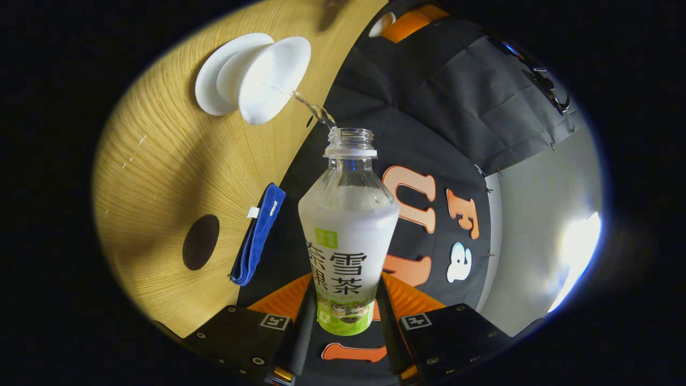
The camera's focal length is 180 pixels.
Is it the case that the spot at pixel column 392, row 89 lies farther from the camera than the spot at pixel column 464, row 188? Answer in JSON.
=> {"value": false}
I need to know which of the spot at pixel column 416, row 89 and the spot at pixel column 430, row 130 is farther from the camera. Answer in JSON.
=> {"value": "spot at pixel column 430, row 130"}
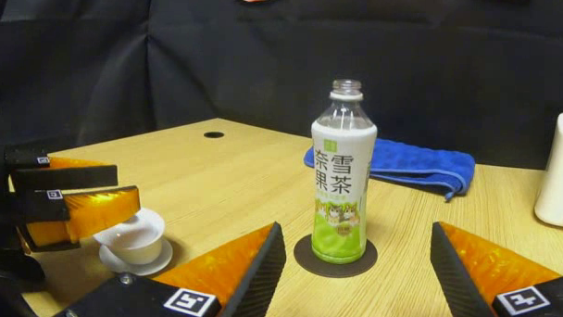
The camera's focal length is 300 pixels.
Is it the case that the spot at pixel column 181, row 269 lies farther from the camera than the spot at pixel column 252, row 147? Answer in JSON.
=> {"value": false}
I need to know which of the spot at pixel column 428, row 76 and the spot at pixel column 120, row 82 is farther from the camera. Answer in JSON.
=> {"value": "spot at pixel column 120, row 82"}
